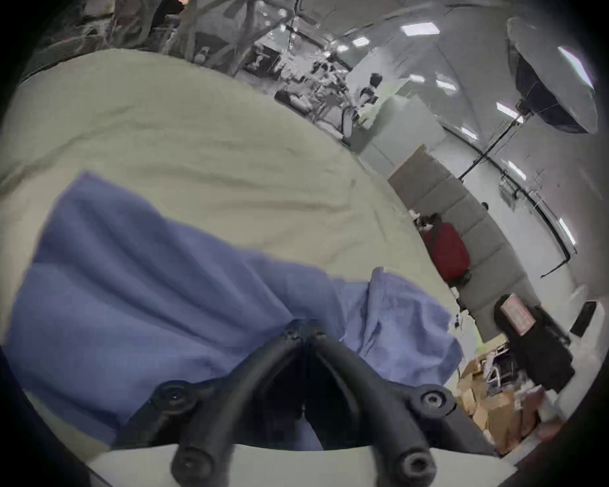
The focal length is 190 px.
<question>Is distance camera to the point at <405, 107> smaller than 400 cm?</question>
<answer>yes</answer>
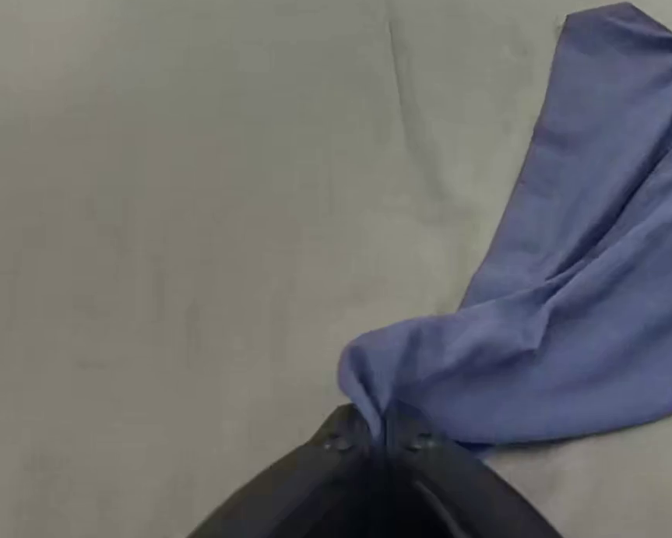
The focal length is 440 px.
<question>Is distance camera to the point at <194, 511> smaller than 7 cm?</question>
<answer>no</answer>
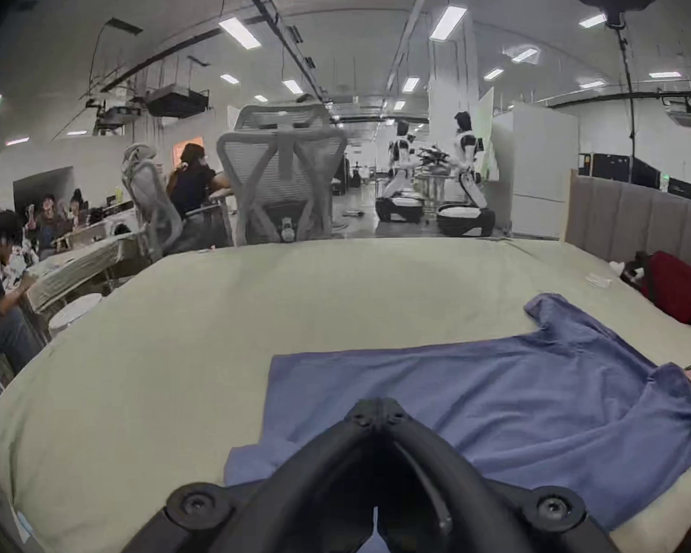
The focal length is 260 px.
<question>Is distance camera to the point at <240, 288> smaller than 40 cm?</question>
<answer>no</answer>
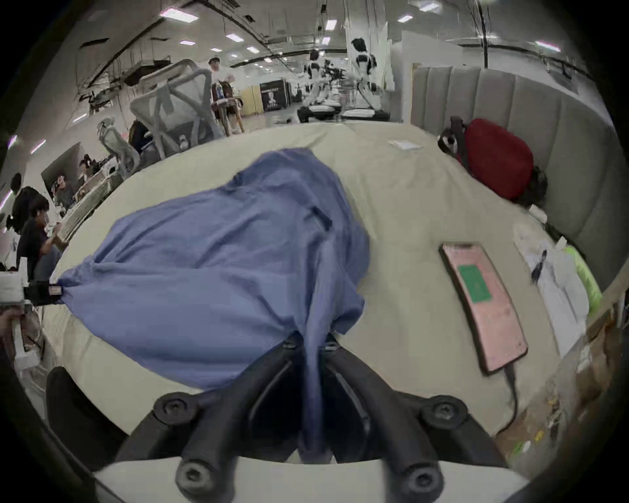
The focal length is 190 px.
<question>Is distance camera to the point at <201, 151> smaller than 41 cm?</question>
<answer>no</answer>
